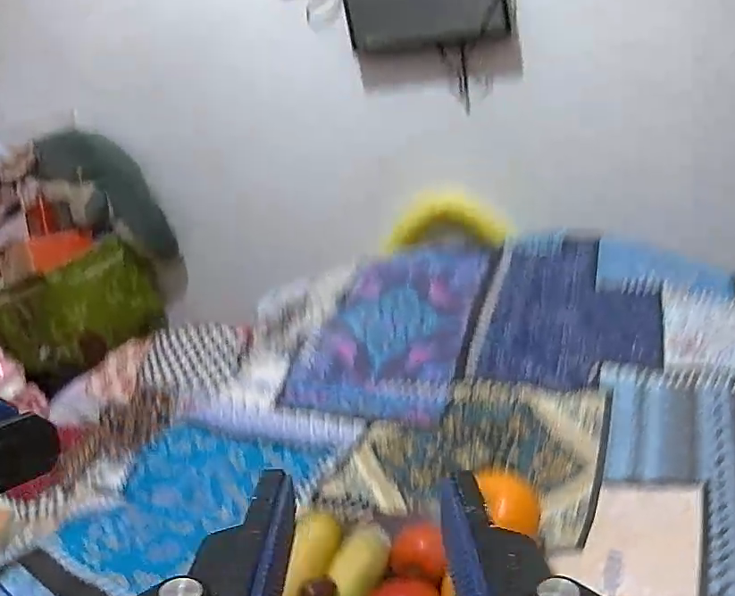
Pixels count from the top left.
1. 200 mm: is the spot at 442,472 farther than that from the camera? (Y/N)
Y
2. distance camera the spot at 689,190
1266 mm
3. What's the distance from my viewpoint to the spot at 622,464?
422 mm
